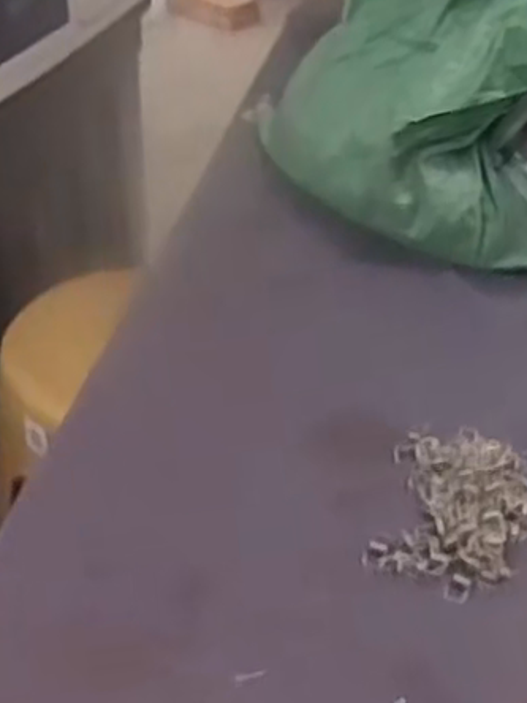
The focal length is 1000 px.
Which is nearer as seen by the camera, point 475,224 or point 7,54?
point 475,224

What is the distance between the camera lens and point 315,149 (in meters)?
0.72

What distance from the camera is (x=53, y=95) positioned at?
3.528 ft

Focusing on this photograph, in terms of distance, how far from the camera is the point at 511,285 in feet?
2.19

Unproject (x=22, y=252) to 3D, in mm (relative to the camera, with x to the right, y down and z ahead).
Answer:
(-257, -104, 1127)

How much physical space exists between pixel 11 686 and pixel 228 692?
9.4cm

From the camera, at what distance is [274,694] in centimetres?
43.6

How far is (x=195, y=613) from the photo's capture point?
46.5cm

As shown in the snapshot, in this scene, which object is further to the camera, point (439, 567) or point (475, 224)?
point (475, 224)

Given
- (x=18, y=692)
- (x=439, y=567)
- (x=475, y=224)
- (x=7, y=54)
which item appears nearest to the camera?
(x=18, y=692)

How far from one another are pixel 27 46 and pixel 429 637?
0.74 metres

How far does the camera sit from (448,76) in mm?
661

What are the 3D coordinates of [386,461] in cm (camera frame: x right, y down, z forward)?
(6.7, 6.0, 54.2)

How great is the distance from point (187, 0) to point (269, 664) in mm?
2070

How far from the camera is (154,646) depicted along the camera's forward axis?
1.486ft

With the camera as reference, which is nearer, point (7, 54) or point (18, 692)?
point (18, 692)

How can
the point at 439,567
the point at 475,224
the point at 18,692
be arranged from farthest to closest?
the point at 475,224
the point at 439,567
the point at 18,692

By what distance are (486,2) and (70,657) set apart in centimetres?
50.3

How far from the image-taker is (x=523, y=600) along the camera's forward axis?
1.549 ft

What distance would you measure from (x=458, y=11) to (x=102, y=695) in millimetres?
507

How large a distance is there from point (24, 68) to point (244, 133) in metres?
0.28

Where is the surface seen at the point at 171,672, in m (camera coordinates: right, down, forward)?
(-0.041, 0.144, 0.444)

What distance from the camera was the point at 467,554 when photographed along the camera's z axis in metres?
0.48
